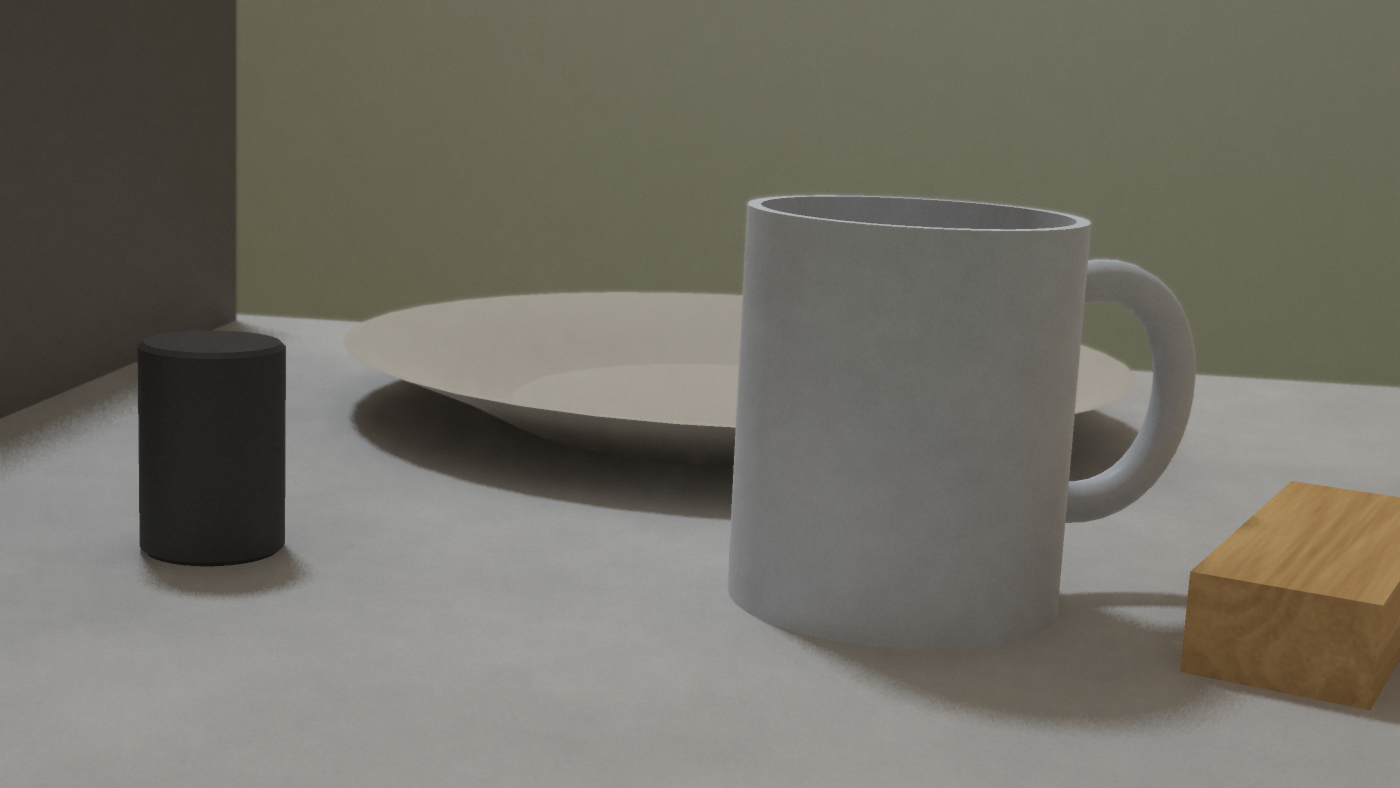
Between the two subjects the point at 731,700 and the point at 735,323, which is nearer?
the point at 731,700

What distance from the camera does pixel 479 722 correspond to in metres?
0.34

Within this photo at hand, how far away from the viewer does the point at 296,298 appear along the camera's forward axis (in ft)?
11.59

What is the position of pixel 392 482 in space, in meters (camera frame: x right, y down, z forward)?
(-0.085, 0.025, 0.519)

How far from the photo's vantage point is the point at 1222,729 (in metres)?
0.36

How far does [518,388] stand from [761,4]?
2618mm

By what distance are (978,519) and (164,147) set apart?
0.41 metres

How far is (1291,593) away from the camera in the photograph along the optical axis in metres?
0.38

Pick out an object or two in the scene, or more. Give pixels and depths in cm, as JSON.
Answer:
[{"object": "cylinder", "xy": [211, 447], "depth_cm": 42.5}, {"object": "block", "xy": [1302, 598], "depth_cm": 37.6}]

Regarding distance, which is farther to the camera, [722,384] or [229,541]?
[722,384]

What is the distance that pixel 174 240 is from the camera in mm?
706

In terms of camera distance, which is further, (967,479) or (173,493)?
(173,493)

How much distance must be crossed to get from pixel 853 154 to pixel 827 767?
288.3 cm

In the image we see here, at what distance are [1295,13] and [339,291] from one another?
69.21 inches

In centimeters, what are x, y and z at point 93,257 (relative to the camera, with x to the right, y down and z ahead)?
(-20.6, -4.6, 63.4)

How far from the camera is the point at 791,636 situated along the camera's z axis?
15.80 inches

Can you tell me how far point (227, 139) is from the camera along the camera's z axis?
0.76 meters

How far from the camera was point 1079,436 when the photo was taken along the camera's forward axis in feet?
2.05
